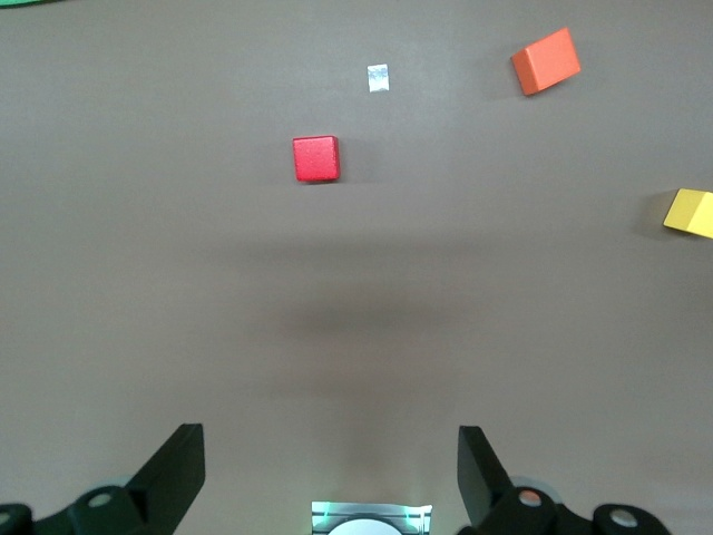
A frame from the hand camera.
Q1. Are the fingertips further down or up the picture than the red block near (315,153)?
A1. down

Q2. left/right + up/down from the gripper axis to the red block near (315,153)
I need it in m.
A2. left 0.042; up 0.171

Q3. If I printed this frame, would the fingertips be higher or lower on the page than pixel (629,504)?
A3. higher

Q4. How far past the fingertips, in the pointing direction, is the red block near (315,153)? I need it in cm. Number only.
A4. 35.9

